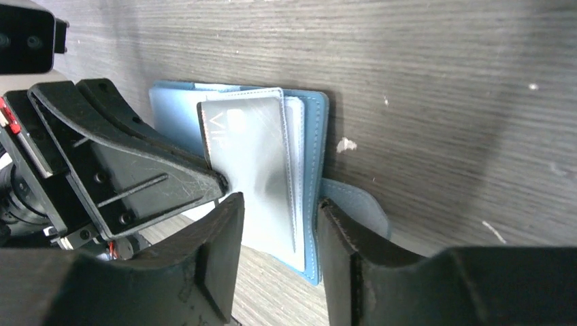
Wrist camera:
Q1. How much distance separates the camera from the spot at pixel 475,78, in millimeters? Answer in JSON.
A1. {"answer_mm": 94}

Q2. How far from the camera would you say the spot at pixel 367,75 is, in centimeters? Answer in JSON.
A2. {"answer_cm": 12}

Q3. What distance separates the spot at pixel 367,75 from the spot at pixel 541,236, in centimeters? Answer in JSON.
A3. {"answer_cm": 8}

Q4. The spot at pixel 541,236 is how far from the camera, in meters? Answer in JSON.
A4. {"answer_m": 0.10}

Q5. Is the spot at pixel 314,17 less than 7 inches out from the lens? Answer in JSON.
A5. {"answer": true}

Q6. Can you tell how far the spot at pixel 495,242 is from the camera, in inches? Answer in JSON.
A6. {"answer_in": 4}

